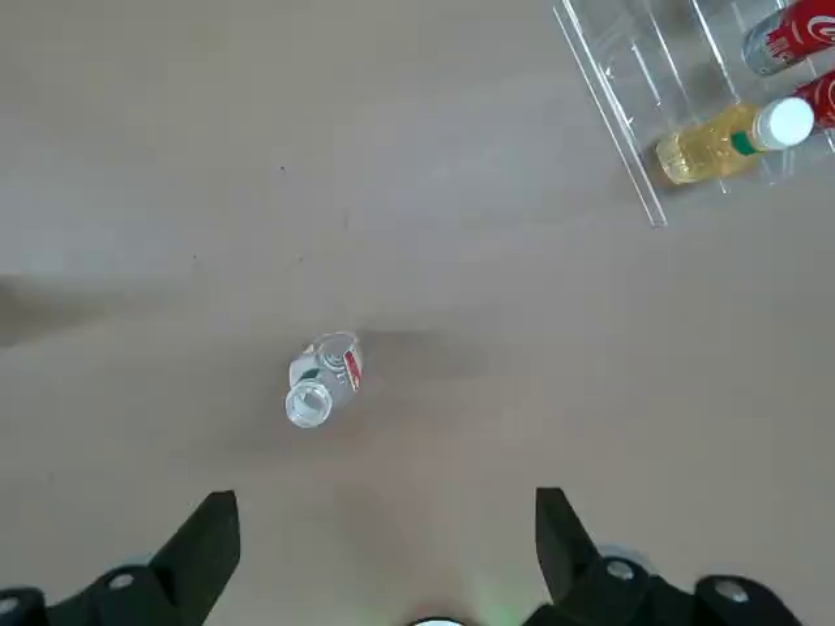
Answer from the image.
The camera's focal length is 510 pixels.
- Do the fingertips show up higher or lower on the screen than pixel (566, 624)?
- higher
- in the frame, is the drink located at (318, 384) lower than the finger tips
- no
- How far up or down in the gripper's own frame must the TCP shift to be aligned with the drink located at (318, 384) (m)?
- down by 0.042 m
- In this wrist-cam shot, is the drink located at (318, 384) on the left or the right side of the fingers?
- left
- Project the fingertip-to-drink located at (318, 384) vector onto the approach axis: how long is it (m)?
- approximately 0.295 m
